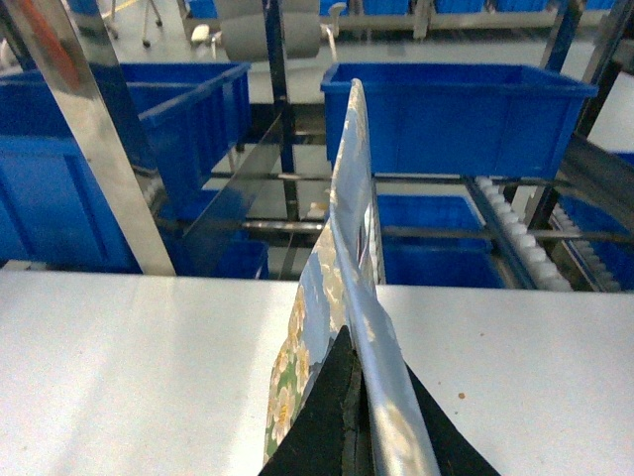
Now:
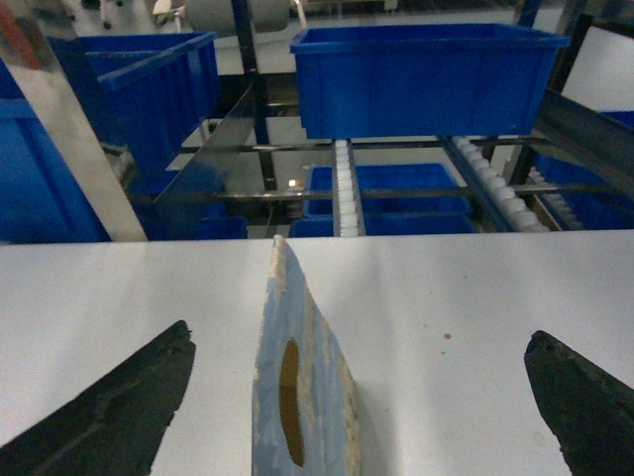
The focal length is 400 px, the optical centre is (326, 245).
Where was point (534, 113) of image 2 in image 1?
[559, 158]
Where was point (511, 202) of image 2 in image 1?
[532, 251]
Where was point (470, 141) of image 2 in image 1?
[492, 181]
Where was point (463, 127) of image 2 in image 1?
[486, 169]
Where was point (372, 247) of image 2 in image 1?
[391, 296]
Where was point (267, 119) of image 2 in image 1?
[294, 146]
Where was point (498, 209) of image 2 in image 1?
[518, 257]
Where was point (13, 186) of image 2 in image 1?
[55, 215]
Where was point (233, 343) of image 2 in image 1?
[251, 387]
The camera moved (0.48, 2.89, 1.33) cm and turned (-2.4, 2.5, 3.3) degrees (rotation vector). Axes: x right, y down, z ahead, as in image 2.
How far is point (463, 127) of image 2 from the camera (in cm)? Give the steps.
In image 1: (486, 169)
Lens distortion: small
Corrected for the turn = (486, 169) rotated by (2.4, -2.5, -3.3) degrees = (462, 144)
Parallax in y = 144 − 127 = 17 px
Pixels from centre = 144 − 245 = -101 px
Depth = (focal length × move down − pixels from centre × move ahead) ÷ parallax = (400 × 2.89 − (-101) × 1.33) ÷ 17 = (1156 − (-134.33)) ÷ 17 = 1290.33 ÷ 17 = 75.9 cm
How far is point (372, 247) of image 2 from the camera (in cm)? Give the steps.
In image 1: (391, 296)
Lens distortion: small
Corrected for the turn = (391, 296) rotated by (2.4, -2.5, -3.3) degrees = (375, 276)
Parallax in y = 276 − 247 = 29 px
Pixels from centre = 276 − 245 = 31 px
Depth = (focal length × move down − pixels from centre × move ahead) ÷ parallax = (400 × 2.89 − 31 × 1.33) ÷ 29 = (1156 − 41.23) ÷ 29 = 1114.77 ÷ 29 = 38.4 cm
